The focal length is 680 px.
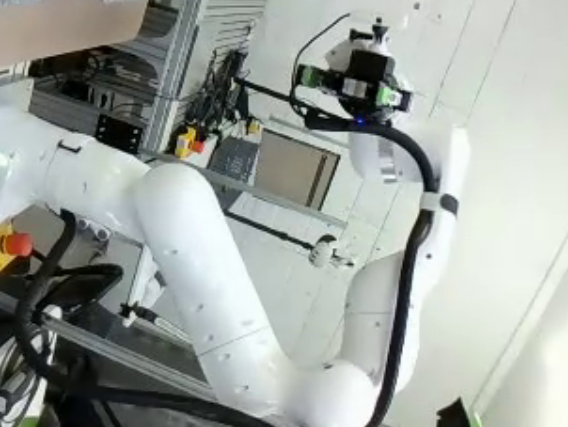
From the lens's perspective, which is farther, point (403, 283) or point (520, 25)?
point (520, 25)

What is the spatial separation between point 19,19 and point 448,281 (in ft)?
11.092

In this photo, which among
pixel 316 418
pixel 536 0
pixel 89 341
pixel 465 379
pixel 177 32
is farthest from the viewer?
pixel 465 379

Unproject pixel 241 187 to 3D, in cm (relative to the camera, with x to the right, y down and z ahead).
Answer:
(-17.7, -11.2, 288.8)

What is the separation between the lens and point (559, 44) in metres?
3.364

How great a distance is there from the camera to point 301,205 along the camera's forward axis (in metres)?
3.011

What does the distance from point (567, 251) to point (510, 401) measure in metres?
0.876

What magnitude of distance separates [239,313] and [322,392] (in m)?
0.147

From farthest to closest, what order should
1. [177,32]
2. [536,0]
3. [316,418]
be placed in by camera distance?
[536,0] > [177,32] > [316,418]

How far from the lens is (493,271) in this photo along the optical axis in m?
3.704

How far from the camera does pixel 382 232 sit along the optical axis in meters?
3.732

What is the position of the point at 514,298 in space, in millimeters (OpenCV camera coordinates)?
(1311, 463, 3699)

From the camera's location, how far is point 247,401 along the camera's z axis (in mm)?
853

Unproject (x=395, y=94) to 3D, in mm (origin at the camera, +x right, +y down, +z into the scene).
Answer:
(153, -161, 912)

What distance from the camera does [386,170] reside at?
100.1 cm

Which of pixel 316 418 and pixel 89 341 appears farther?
pixel 89 341

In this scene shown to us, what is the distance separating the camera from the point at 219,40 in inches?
90.40

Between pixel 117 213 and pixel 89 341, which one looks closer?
pixel 117 213

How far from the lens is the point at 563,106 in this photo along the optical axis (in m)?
3.423

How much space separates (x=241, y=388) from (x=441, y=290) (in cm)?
311.7

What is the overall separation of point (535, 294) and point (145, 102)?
2.505 meters

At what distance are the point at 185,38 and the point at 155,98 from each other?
0.284 metres

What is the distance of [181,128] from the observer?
220.1cm
